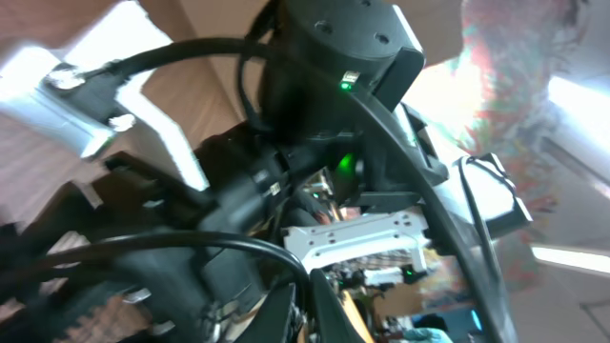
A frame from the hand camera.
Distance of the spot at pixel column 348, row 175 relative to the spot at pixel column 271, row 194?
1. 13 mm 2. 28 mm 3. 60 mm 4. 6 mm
3
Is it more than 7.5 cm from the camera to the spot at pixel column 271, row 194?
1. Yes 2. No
1
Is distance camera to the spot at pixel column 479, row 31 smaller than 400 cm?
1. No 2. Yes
2
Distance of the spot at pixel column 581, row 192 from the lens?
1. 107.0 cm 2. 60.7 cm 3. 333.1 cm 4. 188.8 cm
3
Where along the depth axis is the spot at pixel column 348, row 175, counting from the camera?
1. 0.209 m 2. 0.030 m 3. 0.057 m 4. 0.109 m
1
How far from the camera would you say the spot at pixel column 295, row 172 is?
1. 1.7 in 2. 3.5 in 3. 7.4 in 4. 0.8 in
3
